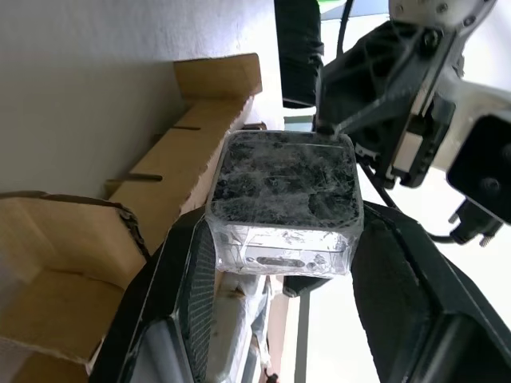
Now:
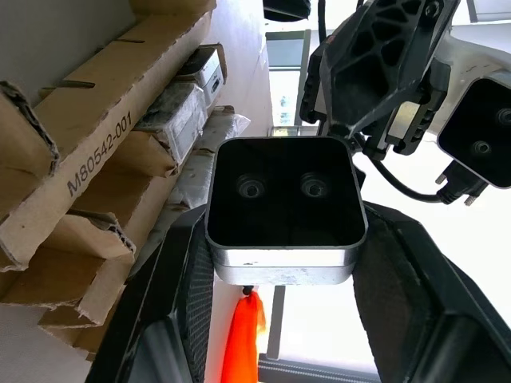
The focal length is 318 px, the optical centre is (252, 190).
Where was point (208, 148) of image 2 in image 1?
hidden
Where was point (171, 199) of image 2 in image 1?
[225, 288]
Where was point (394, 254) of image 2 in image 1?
on the gripper
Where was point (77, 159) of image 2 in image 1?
hidden
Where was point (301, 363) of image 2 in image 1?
out of view
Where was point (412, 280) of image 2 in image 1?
on the gripper
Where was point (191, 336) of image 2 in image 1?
on the gripper
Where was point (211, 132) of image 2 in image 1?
hidden
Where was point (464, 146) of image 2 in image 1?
moved
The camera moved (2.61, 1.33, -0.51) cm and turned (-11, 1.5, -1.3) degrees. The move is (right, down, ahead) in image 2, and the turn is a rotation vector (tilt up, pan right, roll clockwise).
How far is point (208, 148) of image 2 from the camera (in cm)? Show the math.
In image 1: hidden, so can't triangulate
Depth by eye ≈ 21.6 cm
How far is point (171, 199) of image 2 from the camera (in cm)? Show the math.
In image 1: (225, 288)
Lens distortion: small
Without the rotation = (225, 288) rotated by (11, -1.5, 1.3) degrees = (216, 224)
Shift in x = 216 − 171 = 45 px
Pixels from centre = 216 − 252 = -36 px
Depth = (focal length × move right − pixels from centre × move ahead) / shift = (318 × 2.61 − (-36) × (-0.51)) / 45 = (829.98 − 18.36) / 45 = 811.62 / 45 = 18.0 cm
